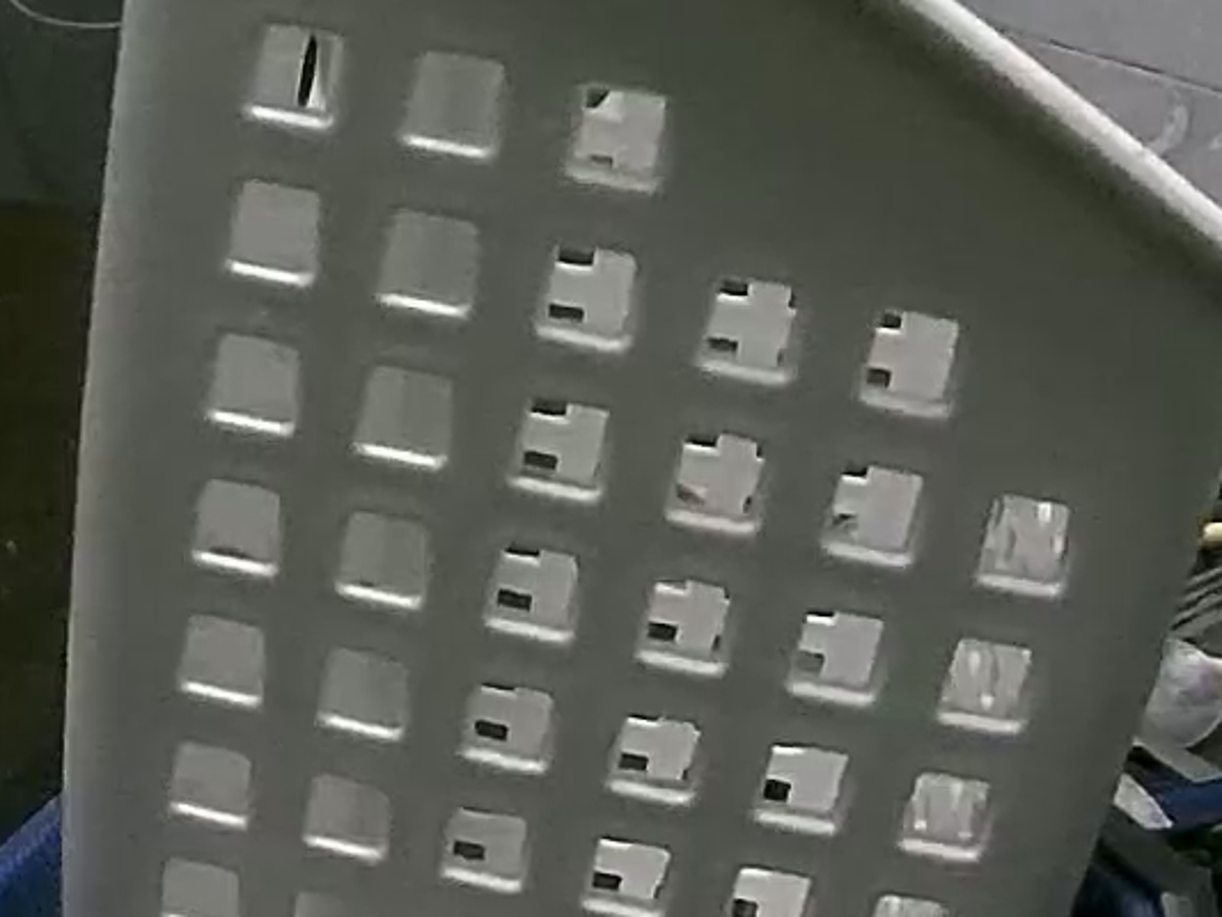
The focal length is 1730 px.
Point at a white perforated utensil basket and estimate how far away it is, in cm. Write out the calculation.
Position in the image: (656, 418)
Endpoints: (88, 381), (1209, 497)
Size in pixels = √((1209 − 88)² + (497 − 381)²) = 1127 px
Real size ≈ 6.8 cm
Depth = focal length × real size / size in pixels = 1730 × 6.8 / 1127 = 10.4 cm
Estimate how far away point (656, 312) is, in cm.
9.5
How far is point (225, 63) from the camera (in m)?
0.093
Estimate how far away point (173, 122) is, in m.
0.095
